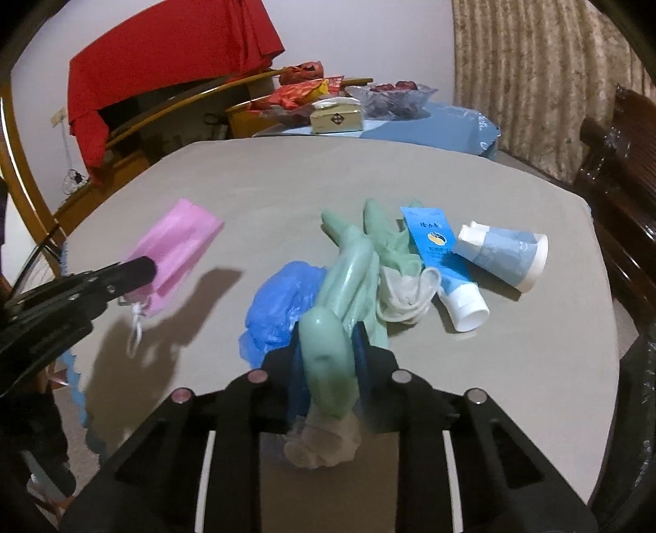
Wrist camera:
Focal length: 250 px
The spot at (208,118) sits 121 cm from the camera.
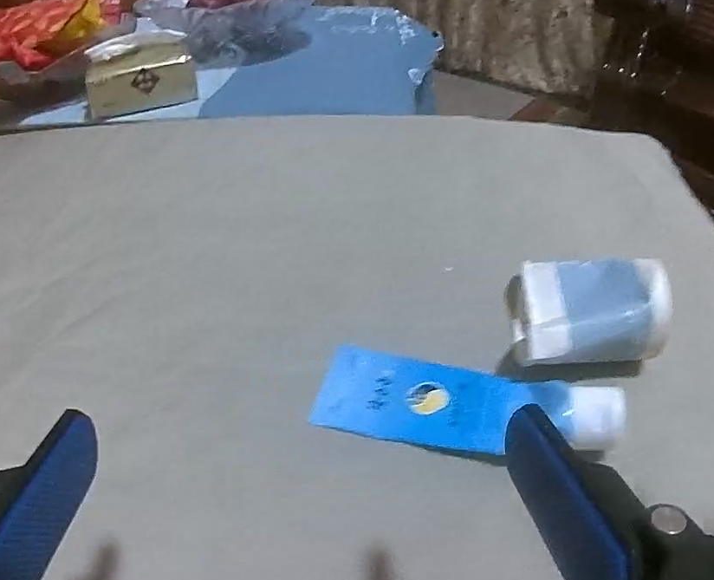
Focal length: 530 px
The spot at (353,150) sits 43 cm from the camera.
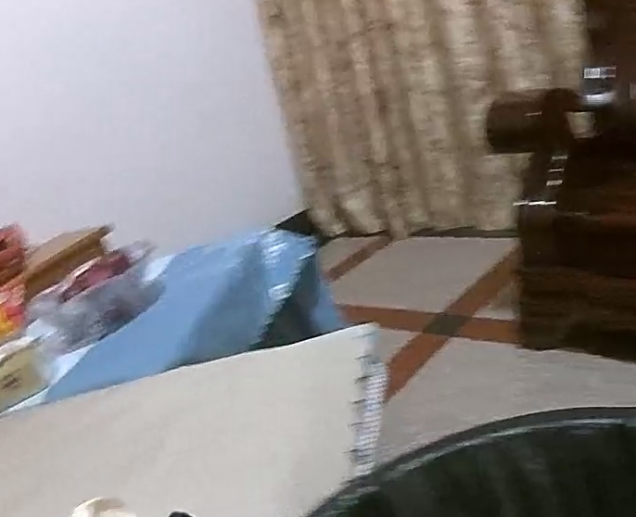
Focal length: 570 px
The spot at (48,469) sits 55 cm from the camera.
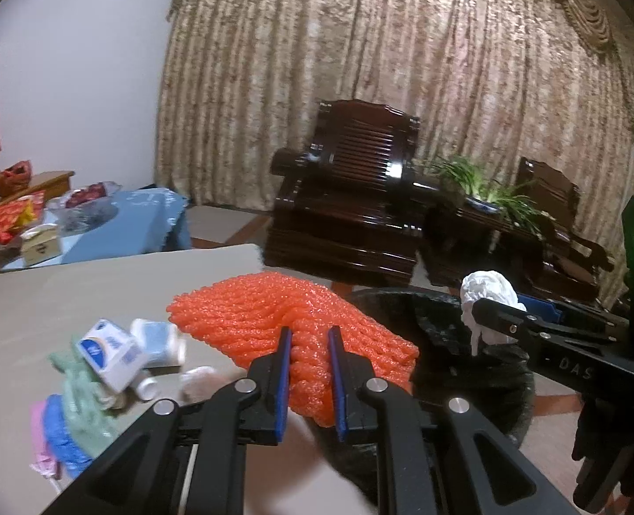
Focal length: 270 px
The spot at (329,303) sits 16 cm from the camera.
